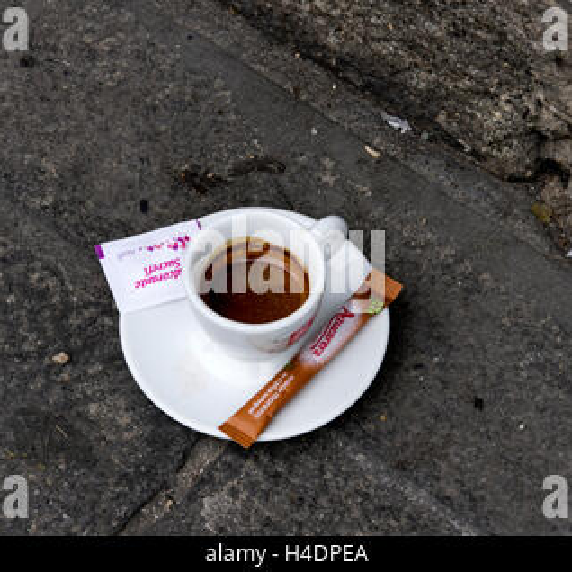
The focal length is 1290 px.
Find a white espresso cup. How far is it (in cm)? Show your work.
Pixel: (276, 234)
Edge pixels: (209, 337), (328, 216)
Apparent size = sqrt((328 - 209)**2 + (337 - 216)**2) = 170 px
True size ~ 7.1 cm
Distance from the camera = focal length * true size / apparent size = 1290 * 7.1 / 170 = 53.9 cm
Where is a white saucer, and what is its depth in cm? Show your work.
Pixel: (234, 382)
Edge pixels: (126, 360), (371, 382)
Apparent size = sqrt((371 - 126)**2 + (382 - 360)**2) = 246 px
True size ~ 10.6 cm
Distance from the camera = focal length * true size / apparent size = 1290 * 10.6 / 246 = 55.6 cm
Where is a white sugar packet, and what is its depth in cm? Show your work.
Pixel: (148, 265)
Edge pixels: (112, 292), (200, 229)
Apparent size = sqrt((200 - 112)**2 + (292 - 229)**2) = 108 px
True size ~ 4.9 cm
Distance from the camera = focal length * true size / apparent size = 1290 * 4.9 / 108 = 58.5 cm
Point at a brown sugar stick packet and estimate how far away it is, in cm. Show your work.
Pixel: (312, 358)
Edge pixels: (232, 437), (391, 279)
Apparent size = sqrt((391 - 232)**2 + (437 - 279)**2) = 224 px
True size ~ 9.7 cm
Distance from the camera = focal length * true size / apparent size = 1290 * 9.7 / 224 = 55.9 cm
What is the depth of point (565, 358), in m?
0.59
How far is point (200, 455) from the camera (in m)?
0.57
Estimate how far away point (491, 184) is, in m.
0.63
